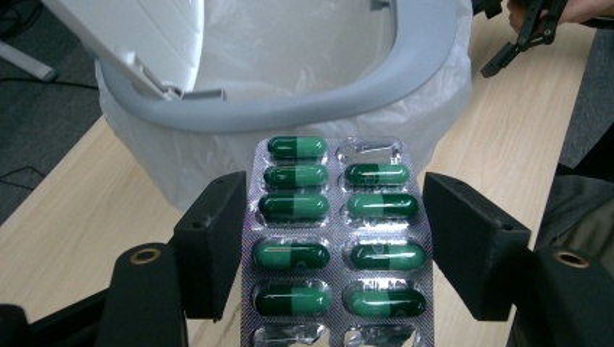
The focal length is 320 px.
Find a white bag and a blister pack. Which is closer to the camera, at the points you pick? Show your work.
White bag: pixel (290, 36), depth: about 27.9 cm
Blister pack: pixel (336, 239), depth: about 8.6 cm
Comparison: 8.6 < 27.9
Closer to the camera: blister pack
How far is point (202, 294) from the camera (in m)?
0.070
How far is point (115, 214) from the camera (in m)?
0.408
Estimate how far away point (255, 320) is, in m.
0.080
